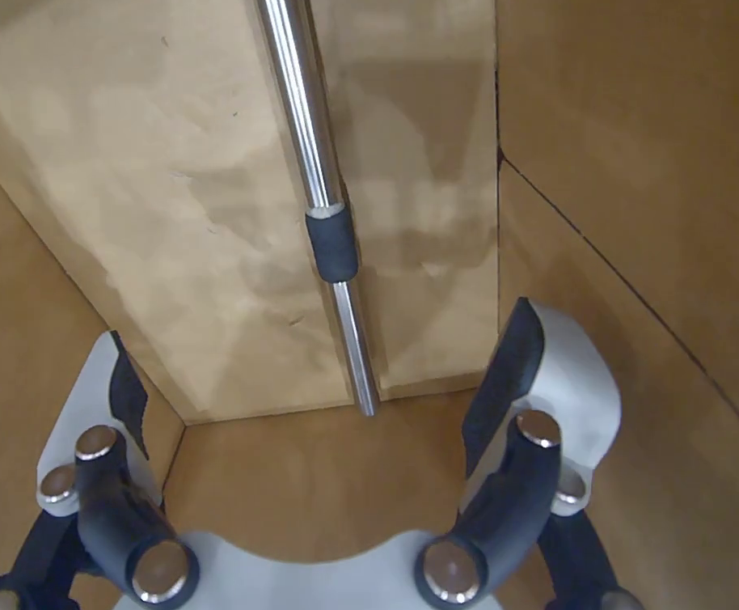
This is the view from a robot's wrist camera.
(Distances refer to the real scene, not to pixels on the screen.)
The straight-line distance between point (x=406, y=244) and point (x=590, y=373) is 113 millimeters.
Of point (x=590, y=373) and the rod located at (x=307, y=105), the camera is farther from the rod located at (x=307, y=105).
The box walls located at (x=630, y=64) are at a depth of 78 millimeters.
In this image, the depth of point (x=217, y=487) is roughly 238 millimeters.
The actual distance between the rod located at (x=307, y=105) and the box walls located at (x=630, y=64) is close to 98 millimeters.
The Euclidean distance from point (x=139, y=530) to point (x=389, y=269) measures 152 millimeters.
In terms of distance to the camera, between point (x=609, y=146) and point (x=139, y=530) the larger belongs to point (x=609, y=146).
